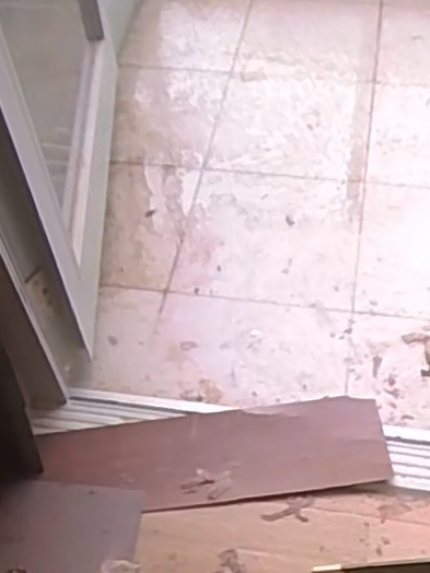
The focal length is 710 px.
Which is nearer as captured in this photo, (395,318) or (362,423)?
(362,423)

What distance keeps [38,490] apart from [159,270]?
0.431 meters

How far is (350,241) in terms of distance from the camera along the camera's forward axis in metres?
1.202

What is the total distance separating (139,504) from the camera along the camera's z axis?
866 millimetres

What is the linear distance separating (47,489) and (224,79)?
931 mm

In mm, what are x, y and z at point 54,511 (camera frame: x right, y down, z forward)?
(-196, 274, 867)

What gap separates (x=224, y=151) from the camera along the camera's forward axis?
1348mm

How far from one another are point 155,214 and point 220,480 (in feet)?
1.741

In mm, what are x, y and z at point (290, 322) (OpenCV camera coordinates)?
(117, 55, 1104)

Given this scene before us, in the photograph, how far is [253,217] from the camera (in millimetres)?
1243

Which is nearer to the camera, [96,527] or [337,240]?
[96,527]

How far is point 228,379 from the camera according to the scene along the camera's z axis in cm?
103.7

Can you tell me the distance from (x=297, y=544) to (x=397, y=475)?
15.3 centimetres

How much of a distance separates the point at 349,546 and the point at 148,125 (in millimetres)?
903

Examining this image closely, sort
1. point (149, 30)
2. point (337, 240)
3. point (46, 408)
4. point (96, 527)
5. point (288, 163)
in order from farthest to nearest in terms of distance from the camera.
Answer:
point (149, 30), point (288, 163), point (337, 240), point (46, 408), point (96, 527)

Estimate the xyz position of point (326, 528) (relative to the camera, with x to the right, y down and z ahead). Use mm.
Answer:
(133, 289, 838)

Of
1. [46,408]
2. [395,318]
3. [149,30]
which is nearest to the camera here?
[46,408]

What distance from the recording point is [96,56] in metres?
1.317

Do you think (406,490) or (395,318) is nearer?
(406,490)

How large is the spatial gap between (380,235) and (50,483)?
2.187 feet

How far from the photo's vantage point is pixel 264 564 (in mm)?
819

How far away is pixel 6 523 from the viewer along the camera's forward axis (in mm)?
862

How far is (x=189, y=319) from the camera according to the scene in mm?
1112
